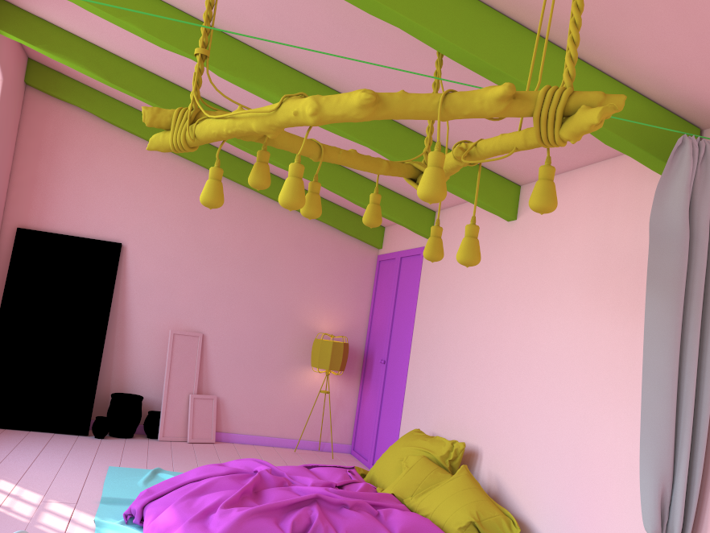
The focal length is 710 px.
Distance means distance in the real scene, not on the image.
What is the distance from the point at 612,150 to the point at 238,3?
2.57m

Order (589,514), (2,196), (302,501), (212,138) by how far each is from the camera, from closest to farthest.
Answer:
(212,138), (589,514), (302,501), (2,196)

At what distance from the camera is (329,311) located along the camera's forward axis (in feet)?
29.9

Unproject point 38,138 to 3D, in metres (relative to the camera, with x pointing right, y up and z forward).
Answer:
(-3.67, 1.48, 8.26)

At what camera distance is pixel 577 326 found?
470cm

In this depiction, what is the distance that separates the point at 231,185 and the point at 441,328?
3.45 metres

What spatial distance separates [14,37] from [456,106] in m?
5.56

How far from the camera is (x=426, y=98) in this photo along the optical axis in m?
2.45

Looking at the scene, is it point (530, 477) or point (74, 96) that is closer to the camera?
point (530, 477)

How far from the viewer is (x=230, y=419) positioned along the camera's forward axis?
872 cm

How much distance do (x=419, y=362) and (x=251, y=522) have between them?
3.31 m

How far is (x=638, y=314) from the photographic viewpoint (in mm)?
4124

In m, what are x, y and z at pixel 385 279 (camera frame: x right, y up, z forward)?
(0.38, -0.17, 8.91)

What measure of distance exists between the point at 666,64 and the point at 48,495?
5153mm

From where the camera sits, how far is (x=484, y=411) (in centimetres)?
577

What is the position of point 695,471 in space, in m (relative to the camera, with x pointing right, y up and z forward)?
(1.63, -0.98, 3.42)

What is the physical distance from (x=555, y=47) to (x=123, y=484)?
490 centimetres

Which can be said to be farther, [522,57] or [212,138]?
[522,57]

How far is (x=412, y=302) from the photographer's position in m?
7.83

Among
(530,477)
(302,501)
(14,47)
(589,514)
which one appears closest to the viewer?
(589,514)

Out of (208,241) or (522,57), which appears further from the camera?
(208,241)

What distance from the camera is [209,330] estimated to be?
869 cm

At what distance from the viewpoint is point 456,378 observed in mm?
6389
